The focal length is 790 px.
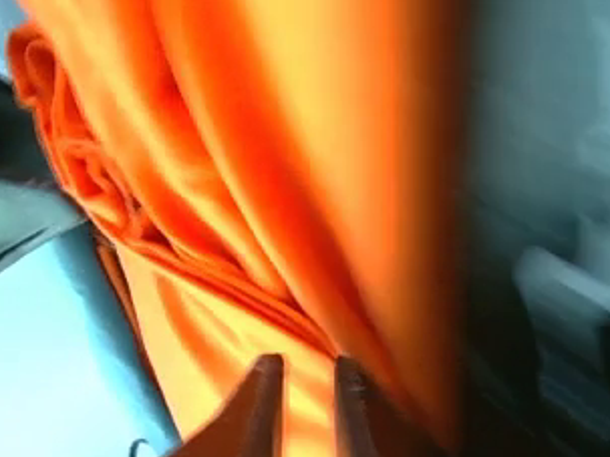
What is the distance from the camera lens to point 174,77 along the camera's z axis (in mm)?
156

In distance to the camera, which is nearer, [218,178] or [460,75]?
[460,75]

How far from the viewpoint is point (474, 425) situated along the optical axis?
12.5 centimetres

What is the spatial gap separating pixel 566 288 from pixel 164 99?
96 mm

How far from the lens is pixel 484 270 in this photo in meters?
0.102

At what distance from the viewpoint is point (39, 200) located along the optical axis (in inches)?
9.69

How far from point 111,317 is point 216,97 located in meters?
0.478

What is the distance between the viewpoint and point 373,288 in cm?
12.0

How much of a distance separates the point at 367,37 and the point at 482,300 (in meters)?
0.038

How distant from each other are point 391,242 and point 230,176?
3.7 cm

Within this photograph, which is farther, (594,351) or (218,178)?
(218,178)

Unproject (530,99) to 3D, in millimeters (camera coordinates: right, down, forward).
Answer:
(22, -13, 78)

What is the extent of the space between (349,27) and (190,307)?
12.4cm

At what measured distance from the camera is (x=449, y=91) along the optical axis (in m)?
0.090

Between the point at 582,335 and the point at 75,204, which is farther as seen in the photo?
the point at 75,204

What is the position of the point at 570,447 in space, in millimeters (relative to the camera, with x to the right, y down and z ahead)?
(35, 29, 101)

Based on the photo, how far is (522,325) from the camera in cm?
9.9

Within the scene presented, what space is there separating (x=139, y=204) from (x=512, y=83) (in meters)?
0.127

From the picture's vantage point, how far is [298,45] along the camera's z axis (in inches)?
4.37

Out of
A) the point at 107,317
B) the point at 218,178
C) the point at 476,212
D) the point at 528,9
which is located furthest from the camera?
the point at 107,317

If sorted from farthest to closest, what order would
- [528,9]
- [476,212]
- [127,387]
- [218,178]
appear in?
[127,387]
[218,178]
[476,212]
[528,9]

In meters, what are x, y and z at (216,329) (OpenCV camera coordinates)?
(-0.022, 0.025, 0.197)

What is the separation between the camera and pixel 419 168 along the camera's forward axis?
0.100 metres
